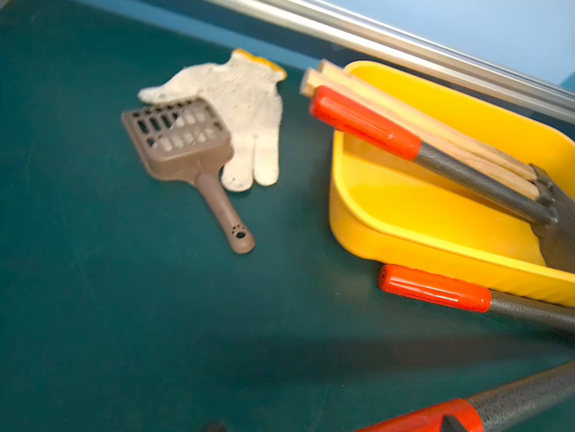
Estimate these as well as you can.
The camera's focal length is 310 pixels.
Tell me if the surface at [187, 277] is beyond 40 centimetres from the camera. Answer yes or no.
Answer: No.
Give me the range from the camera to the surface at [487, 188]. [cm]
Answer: Around 31.3 centimetres.
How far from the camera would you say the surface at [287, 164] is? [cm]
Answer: Around 35.3 centimetres.
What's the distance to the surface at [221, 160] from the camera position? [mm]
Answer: Around 329 millimetres.
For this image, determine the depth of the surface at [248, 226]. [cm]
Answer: Around 29.8 centimetres.
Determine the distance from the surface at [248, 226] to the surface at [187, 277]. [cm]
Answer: Around 6.9 centimetres.
